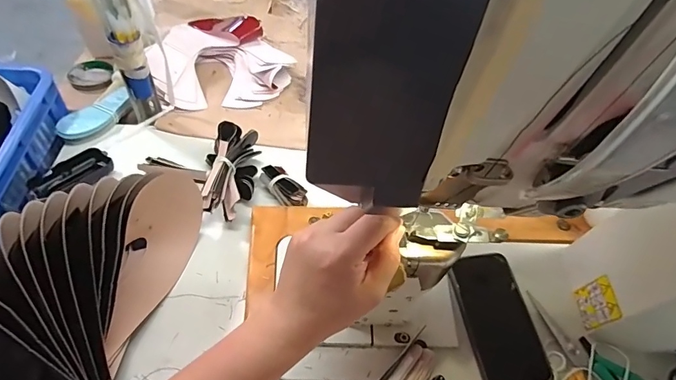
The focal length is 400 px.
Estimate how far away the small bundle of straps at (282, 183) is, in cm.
56.6
